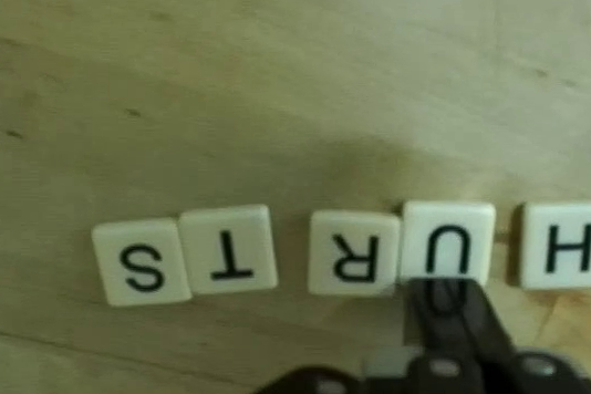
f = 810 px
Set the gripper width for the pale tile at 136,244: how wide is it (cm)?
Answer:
about 1.9 cm
